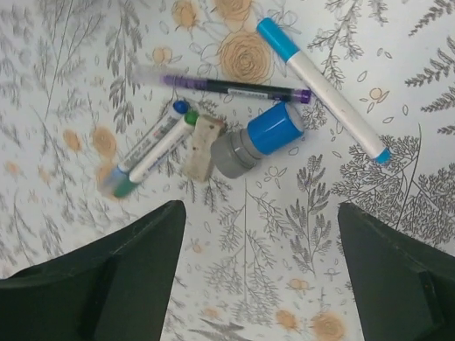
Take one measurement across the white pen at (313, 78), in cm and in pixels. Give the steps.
Real span ≈ 12.3 cm
Edges: (261, 20), (387, 160)
Apparent span = √((387 - 261)² + (160 - 20)²) = 188 px
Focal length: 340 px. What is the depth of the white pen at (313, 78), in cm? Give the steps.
Distance = focal length × real span / apparent span = 340 × 12.3 / 188 = 22.2 cm
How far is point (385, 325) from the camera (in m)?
0.09
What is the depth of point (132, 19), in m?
0.26
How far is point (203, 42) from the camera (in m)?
0.25
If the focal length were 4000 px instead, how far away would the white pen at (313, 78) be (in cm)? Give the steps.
Distance = focal length × real span / apparent span = 4000 × 12.3 / 188 = 261.7 cm
